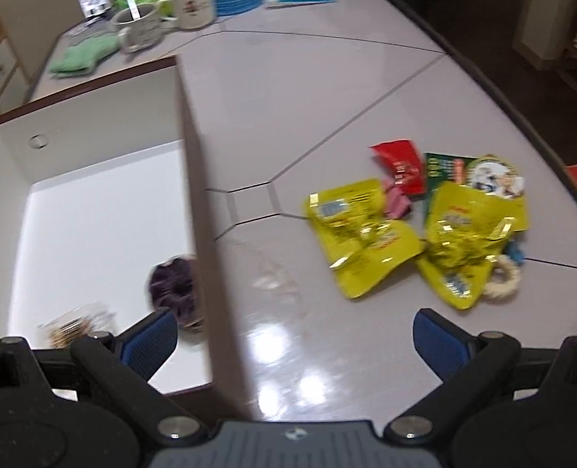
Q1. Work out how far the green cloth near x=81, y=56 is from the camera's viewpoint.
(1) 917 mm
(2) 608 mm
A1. (2) 608 mm

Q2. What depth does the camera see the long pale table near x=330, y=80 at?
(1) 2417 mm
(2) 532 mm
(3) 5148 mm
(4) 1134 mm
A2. (2) 532 mm

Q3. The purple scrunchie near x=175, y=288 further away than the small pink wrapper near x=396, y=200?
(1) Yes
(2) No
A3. (2) No

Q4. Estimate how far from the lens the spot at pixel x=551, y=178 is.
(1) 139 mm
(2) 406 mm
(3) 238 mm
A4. (2) 406 mm

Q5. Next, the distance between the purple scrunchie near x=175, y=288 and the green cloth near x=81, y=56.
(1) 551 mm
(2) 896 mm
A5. (1) 551 mm

